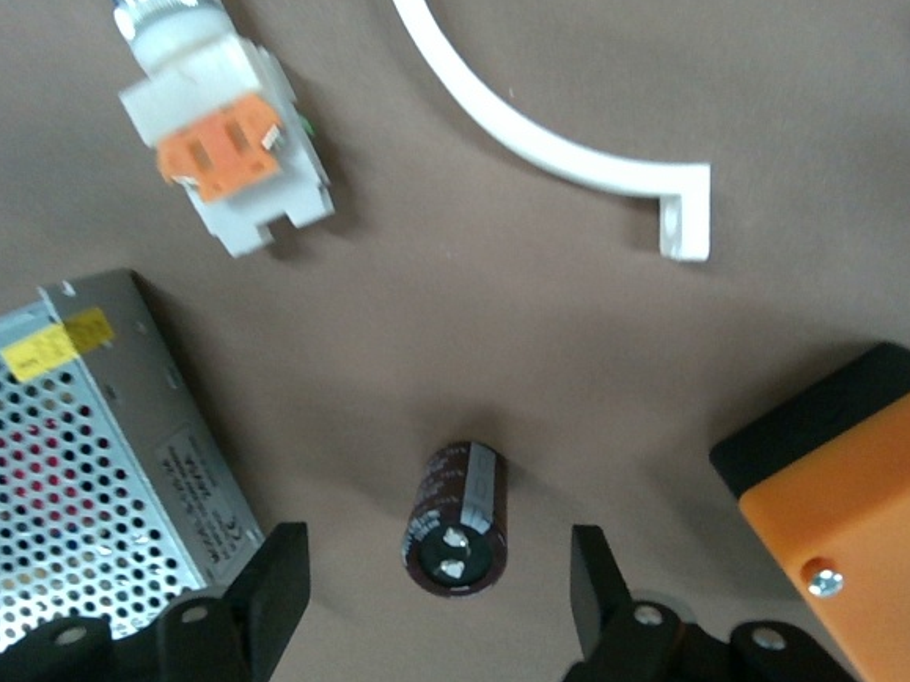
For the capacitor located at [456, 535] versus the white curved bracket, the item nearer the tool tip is the capacitor.
